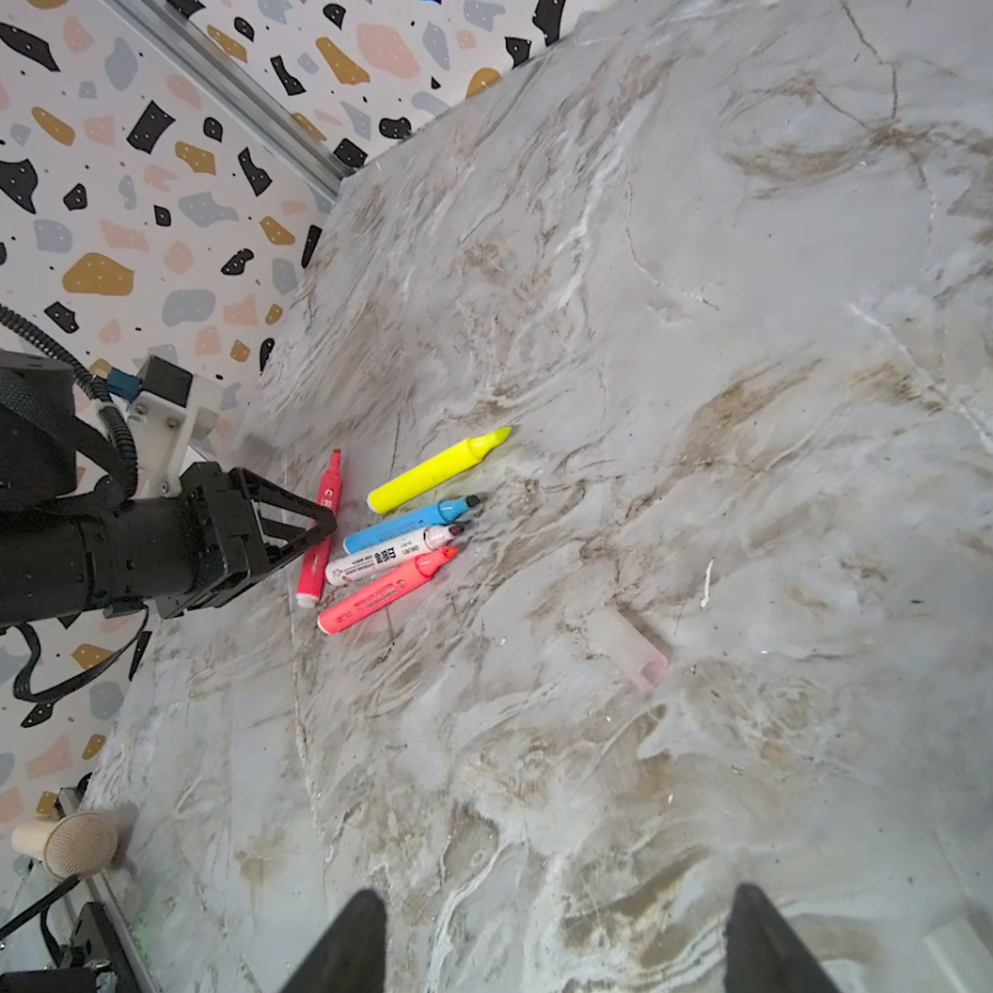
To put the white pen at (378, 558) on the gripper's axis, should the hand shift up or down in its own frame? For pointing at the white pen at (378, 558), the required vertical shift in the gripper's frame is down.
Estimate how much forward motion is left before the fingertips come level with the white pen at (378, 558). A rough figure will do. 28 cm or so.
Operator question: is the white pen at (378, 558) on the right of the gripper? no
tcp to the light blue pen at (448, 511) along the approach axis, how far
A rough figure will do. Roughly 27 cm ahead of the tips.
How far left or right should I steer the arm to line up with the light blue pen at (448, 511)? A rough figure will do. 7 cm left to line up with the light blue pen at (448, 511).
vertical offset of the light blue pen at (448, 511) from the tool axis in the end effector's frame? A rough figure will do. The TCP, moving up or down in the end effector's frame to center on the light blue pen at (448, 511), needs to go 5 cm down.
